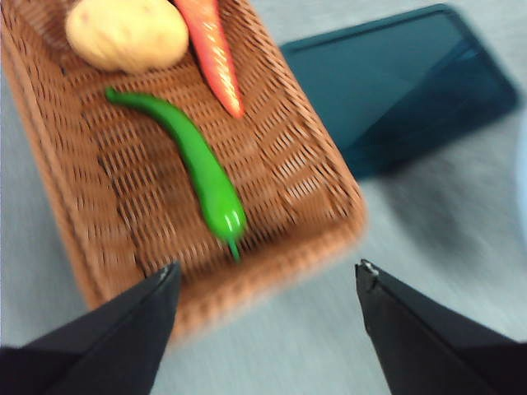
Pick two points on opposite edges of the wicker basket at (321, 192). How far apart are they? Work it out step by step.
Physical span ≈ 19.8 cm
Edges: (45, 185), (305, 95)
Apparent span = √((305 − 45)² + (185 − 95)²) = 275 px
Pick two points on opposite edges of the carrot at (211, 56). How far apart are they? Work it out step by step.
Physical span ≈ 2.8 cm
Edges: (199, 62), (229, 50)
Apparent span = √((229 − 199)² + (62 − 50)²) = 32 px
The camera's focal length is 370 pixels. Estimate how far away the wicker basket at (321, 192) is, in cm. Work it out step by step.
Distance = focal length × physical span / apparent span = 370 × 19.8 / 275 = 26.6 cm
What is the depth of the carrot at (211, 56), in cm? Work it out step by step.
Distance = focal length × physical span / apparent span = 370 × 2.8 / 32 = 32.4 cm
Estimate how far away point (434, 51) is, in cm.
44.1
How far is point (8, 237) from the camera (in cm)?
27.8
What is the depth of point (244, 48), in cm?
33.0
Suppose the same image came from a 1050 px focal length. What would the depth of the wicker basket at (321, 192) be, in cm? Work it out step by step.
Distance = focal length × physical span / apparent span = 1050 × 19.8 / 275 = 75.6 cm
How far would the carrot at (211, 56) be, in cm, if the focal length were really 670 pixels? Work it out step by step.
Distance = focal length × physical span / apparent span = 670 × 2.8 / 32 = 58.6 cm
